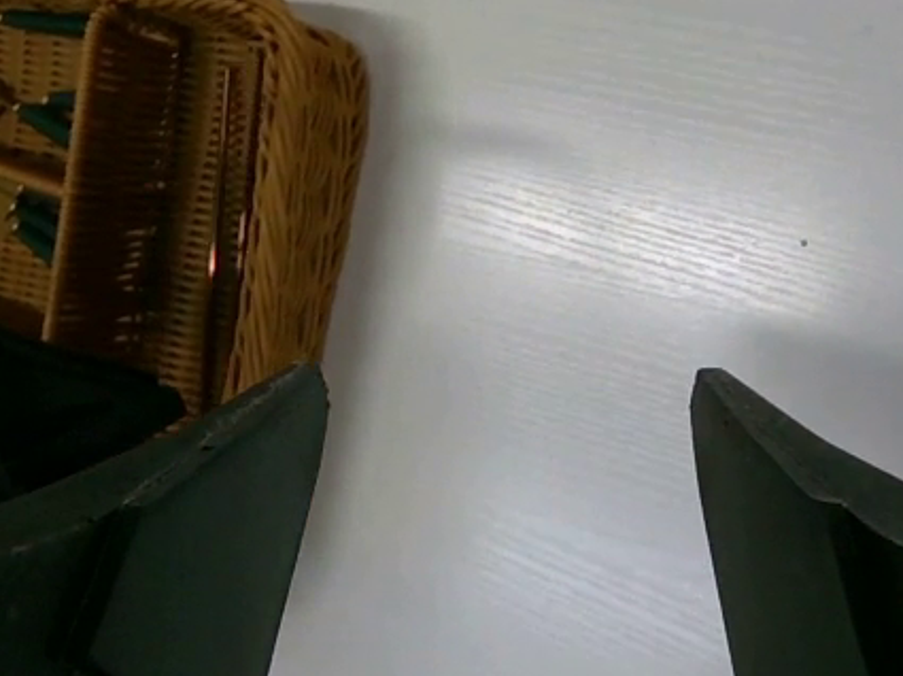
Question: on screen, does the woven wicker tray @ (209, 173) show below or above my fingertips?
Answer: In the photo, the woven wicker tray @ (209, 173) is above the fingertips.

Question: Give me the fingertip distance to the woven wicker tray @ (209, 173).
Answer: Around 0.324 m, I'd say.

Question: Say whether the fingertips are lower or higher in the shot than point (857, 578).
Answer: In the shot, the fingertips appear higher than point (857, 578).

